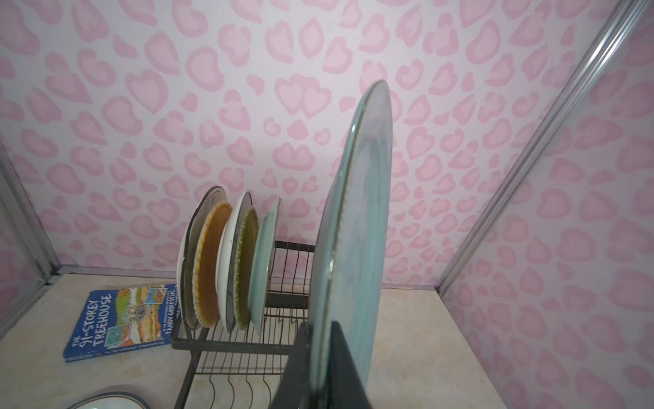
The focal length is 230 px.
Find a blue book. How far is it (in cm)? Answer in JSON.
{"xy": [126, 320], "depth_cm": 50.7}
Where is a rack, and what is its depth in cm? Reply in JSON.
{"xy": [250, 362], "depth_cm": 51.5}
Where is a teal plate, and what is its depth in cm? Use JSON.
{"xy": [332, 274], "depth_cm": 8.1}
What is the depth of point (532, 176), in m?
0.604
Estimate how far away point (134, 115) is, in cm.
47.1
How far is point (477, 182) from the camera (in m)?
0.645
